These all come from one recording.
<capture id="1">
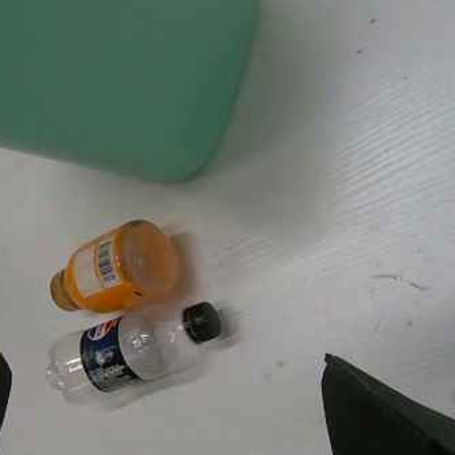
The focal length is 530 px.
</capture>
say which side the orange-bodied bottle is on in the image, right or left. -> left
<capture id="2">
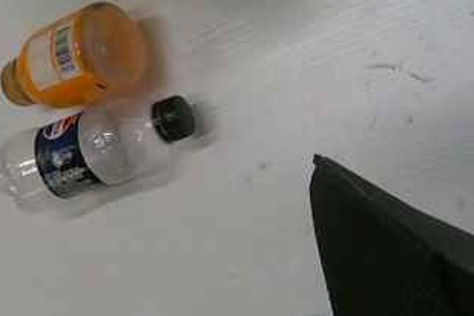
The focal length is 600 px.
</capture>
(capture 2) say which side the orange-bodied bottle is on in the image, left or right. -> left
